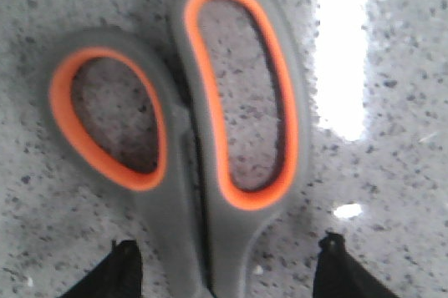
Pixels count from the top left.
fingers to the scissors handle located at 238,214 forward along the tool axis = 1.6 cm.
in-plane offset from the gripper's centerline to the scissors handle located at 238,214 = 0.3 cm to the right, 1.0 cm up.
